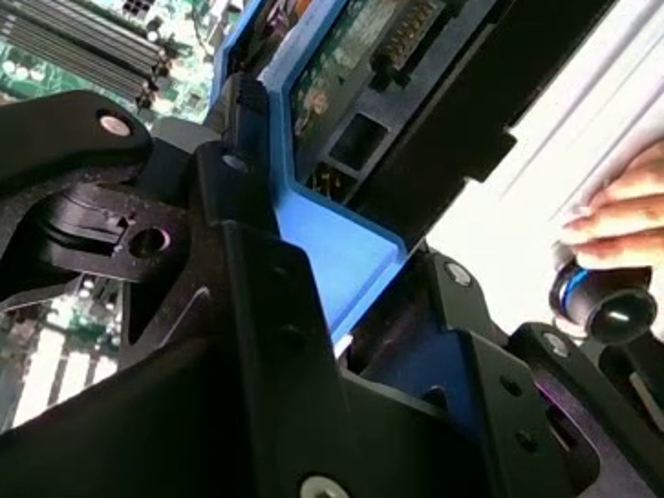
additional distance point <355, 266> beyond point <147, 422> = 0.060 m
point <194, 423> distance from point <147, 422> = 0.005 m
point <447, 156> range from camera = 0.125 m
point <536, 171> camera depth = 0.468 m
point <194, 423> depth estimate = 0.075 m
